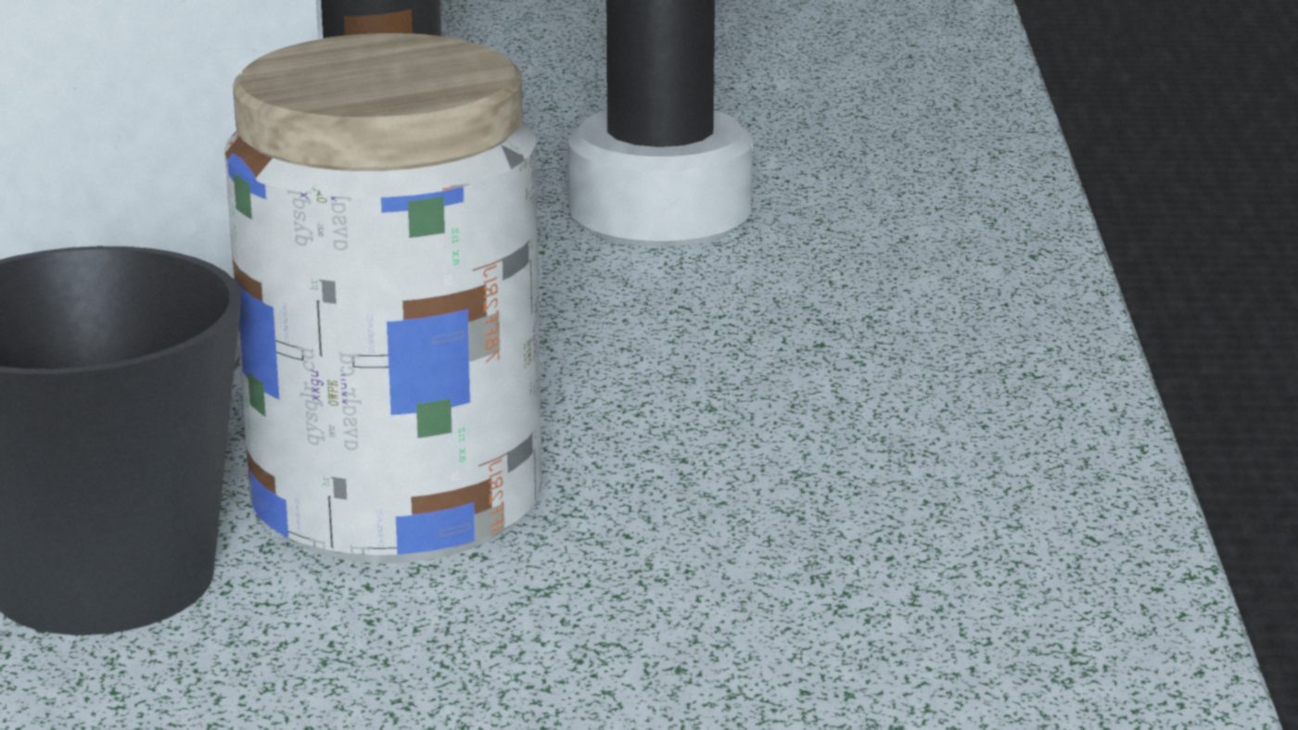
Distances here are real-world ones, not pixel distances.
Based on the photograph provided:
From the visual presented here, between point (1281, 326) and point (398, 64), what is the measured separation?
188.3cm

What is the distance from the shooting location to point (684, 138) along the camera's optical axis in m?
0.915

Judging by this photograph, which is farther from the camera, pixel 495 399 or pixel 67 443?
pixel 495 399

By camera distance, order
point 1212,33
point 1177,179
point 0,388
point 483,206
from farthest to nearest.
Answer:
1. point 1212,33
2. point 1177,179
3. point 483,206
4. point 0,388

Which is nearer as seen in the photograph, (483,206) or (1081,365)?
(483,206)

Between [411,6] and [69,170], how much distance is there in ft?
0.622

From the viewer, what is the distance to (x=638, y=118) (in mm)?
912

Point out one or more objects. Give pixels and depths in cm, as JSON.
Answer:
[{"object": "jar", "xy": [387, 294], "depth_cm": 66.1}]

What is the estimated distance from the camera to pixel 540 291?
34.67 inches

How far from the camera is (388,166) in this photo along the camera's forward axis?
650 millimetres

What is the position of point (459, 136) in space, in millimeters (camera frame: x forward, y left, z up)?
(655, 50, 60)

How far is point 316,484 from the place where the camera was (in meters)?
0.688

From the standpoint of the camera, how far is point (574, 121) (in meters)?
1.048

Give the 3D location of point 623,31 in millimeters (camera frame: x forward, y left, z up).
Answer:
(902, 9, 120)

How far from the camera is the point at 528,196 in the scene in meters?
0.682

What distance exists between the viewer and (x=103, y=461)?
636 millimetres

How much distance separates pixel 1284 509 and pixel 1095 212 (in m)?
0.697
